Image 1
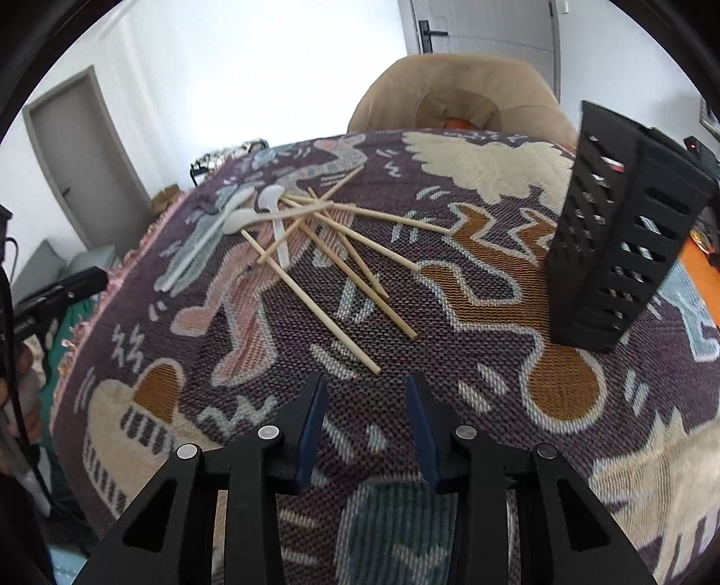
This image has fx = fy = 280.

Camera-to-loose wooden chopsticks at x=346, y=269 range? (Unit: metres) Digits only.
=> 0.190
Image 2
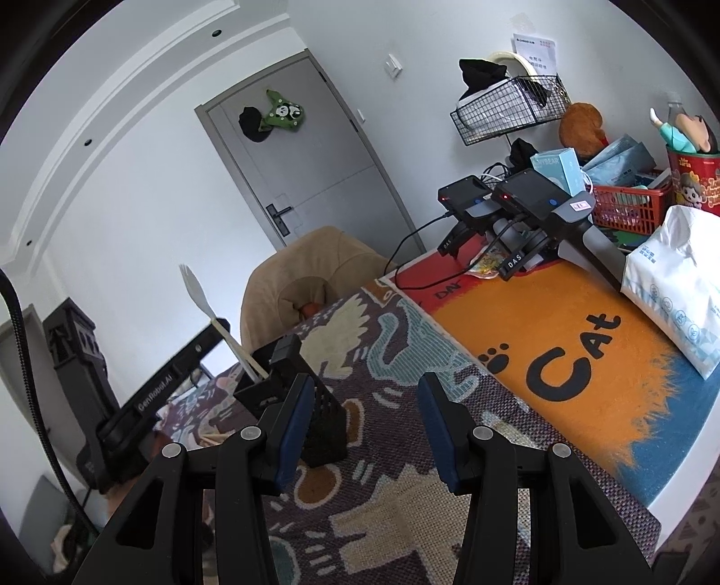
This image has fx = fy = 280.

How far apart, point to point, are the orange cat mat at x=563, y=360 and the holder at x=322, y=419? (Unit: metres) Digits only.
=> 0.243
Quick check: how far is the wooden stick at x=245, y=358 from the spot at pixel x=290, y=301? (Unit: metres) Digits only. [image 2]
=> 0.646
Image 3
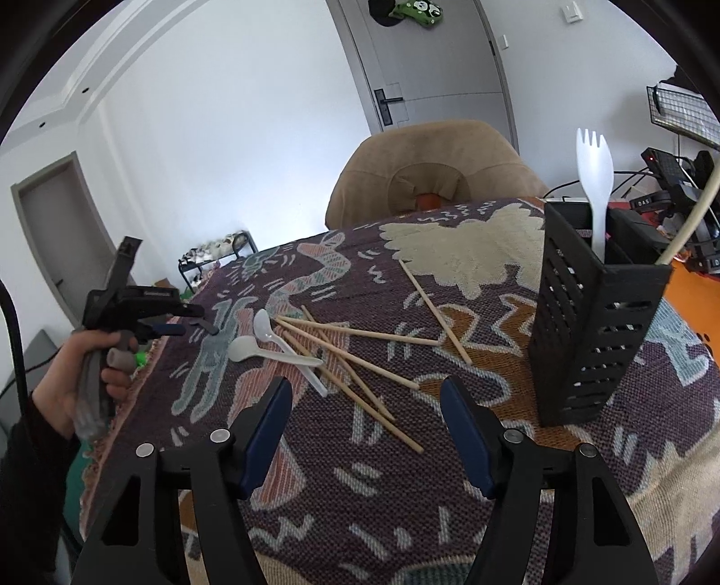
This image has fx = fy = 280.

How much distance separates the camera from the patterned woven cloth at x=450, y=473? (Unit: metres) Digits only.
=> 0.144
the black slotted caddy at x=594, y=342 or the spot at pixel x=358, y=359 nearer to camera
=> black slotted caddy at x=594, y=342
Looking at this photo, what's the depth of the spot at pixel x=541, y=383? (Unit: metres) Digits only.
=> 0.154
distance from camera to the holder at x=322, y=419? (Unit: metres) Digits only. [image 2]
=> 0.251
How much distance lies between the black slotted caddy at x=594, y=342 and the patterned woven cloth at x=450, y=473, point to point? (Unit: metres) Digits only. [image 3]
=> 0.112
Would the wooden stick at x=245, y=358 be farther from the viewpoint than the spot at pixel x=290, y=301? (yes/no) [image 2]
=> no
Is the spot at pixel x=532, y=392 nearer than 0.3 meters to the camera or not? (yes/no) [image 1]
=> yes
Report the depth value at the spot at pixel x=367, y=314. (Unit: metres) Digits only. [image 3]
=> 0.288
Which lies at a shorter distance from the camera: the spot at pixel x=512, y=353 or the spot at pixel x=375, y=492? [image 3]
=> spot at pixel x=375, y=492
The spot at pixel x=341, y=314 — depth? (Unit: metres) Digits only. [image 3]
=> 0.300
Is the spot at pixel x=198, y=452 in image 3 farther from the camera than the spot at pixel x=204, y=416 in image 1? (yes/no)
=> no
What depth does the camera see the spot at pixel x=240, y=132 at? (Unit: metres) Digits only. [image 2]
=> 1.391
